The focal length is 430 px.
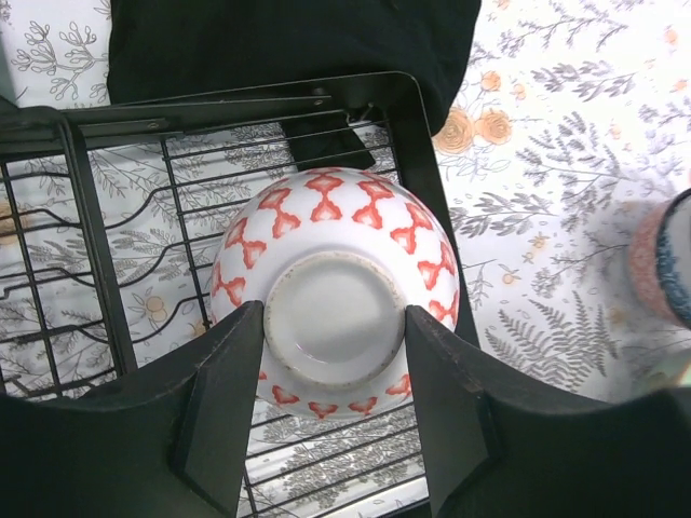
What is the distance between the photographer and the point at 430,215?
0.572 feet

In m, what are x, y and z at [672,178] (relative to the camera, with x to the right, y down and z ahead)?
(0.304, -0.076, 0.379)

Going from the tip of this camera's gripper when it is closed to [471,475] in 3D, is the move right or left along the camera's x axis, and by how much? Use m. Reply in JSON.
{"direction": "right", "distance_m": 0.025}

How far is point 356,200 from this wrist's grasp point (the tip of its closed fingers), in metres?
0.043

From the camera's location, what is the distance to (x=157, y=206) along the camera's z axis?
0.282 metres

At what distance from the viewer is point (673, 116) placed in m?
0.383

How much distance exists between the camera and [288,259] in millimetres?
150

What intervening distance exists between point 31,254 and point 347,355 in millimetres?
231

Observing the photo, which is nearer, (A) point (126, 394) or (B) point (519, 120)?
(A) point (126, 394)

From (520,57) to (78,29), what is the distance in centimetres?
33.4

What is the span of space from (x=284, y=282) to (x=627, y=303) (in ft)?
1.136

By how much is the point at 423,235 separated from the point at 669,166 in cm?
35.5

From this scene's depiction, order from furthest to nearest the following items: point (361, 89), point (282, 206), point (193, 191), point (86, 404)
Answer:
point (193, 191)
point (361, 89)
point (282, 206)
point (86, 404)

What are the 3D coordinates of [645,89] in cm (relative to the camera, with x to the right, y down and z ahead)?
(27.8, -15.7, 37.7)

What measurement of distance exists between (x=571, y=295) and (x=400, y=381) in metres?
0.257

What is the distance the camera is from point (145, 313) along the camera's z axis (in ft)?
0.907

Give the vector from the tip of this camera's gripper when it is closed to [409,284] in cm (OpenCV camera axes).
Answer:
(2.7, -1.0, 0.3)

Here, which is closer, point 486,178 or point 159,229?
point 159,229

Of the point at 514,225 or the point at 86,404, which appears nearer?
the point at 86,404

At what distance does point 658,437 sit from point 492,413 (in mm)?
30

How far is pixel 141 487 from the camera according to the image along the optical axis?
0.063 meters

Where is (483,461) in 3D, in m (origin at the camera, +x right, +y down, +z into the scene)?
(0.023, 0.032, 0.067)

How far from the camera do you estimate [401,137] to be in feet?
0.925

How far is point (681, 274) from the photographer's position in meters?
0.285

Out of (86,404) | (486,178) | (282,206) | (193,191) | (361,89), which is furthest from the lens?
(486,178)

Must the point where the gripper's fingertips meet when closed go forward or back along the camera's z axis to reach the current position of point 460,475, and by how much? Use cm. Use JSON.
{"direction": "back", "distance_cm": 6.9}

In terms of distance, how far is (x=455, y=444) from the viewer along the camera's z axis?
84 mm
